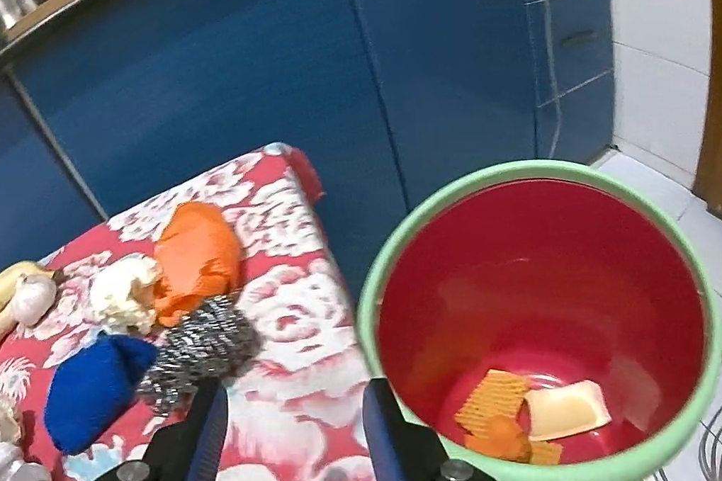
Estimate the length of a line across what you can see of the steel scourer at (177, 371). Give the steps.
Real span: about 7.8 cm
Opposite edges: (140, 400), (248, 318)
Span in pixels = sqrt((248 - 140)^2 + (400 - 318)^2) = 136 px
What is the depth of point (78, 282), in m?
0.398
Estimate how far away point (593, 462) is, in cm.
14.9
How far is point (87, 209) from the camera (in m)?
0.566
